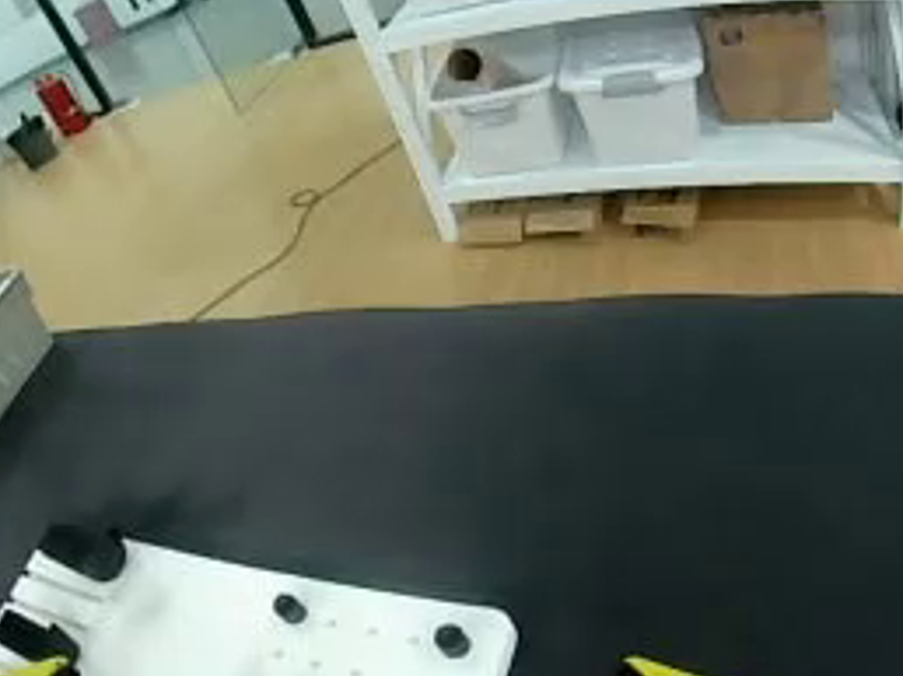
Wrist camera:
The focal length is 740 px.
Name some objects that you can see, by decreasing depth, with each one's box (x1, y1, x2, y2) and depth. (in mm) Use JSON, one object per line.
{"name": "red fire extinguisher", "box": [35, 74, 91, 137], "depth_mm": 3894}
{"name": "white storage bin", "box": [430, 42, 567, 175], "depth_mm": 1535}
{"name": "white storage bin", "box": [560, 14, 704, 165], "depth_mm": 1332}
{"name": "brown cardboard box", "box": [704, 4, 836, 123], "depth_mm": 1308}

